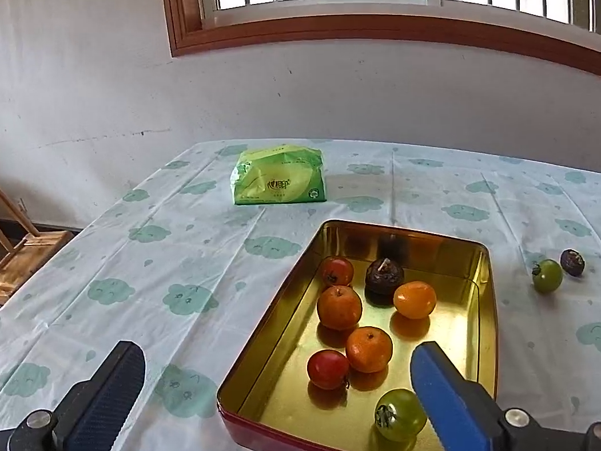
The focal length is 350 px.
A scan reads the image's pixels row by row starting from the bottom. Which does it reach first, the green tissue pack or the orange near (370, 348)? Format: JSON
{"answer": "the orange"}

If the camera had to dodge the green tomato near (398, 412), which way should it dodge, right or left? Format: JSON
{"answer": "left"}

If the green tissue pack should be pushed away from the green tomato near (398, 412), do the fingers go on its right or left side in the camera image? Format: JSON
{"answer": "right"}

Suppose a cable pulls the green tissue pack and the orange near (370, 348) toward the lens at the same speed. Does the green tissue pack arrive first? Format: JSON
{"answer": "no"}

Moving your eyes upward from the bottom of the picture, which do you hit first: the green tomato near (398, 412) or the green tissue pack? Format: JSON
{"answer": "the green tomato"}

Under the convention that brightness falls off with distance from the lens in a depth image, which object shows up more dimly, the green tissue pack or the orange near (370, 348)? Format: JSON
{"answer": "the green tissue pack"}

